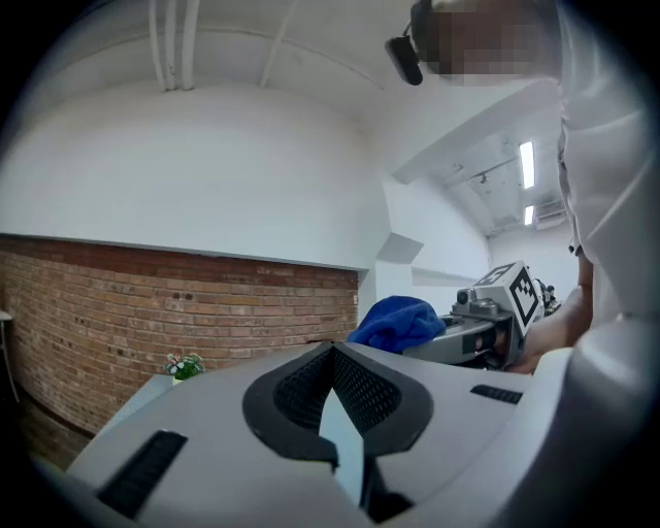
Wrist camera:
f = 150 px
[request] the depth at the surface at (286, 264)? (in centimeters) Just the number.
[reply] 91.5
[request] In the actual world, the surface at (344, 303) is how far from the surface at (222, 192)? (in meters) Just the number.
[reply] 1.008
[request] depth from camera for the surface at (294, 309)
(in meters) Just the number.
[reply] 0.894
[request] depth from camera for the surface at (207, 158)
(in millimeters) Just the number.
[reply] 639
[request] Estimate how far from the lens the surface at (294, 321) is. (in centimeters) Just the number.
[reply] 88.2
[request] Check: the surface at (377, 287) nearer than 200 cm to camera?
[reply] Yes.
